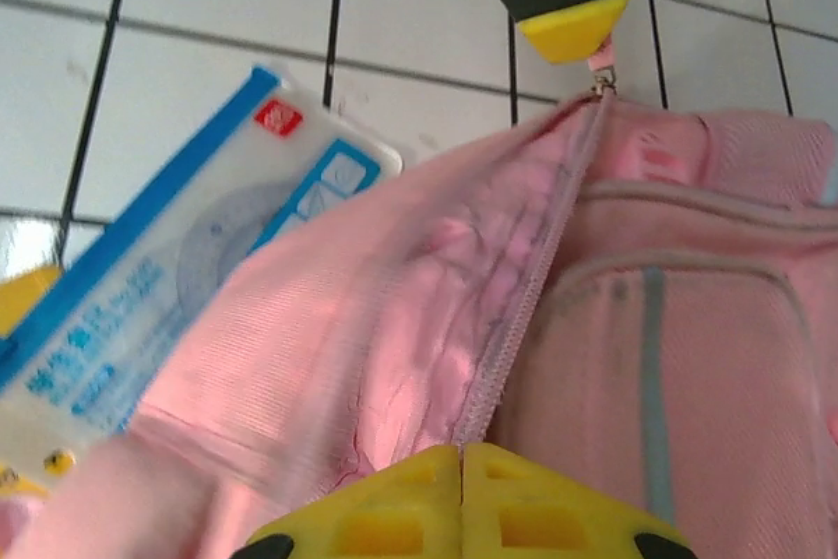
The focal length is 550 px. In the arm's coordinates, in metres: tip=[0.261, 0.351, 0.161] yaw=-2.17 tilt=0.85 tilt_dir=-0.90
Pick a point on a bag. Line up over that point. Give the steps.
Bag: pixel (668, 281)
Spot straight below the gripper: (343, 472)
Error right in the image: about 0.130 m
Error up in the image: about 0.076 m
Image right, in the arm's axes = (cos(yaw), sin(yaw)) = (cos(-2.17), sin(-2.17)) = (-0.564, -0.826)
Image up, in the arm's axes = (-sin(yaw), cos(yaw)) = (0.826, -0.564)
Move = error right * image right + error up * image up = 0.130 * (-0.564, -0.826) + 0.076 * (0.826, -0.564) = (-0.011, -0.150) m
New position = tip + move = (0.261, 0.351) + (-0.011, -0.150) = (0.250, 0.201) m
Length of the move = sqrt((-0.011)^2 + (-0.150)^2) = 0.150 m
Lined up to begin with (within 0.02 m)? 0.150 >= 0.02, so no
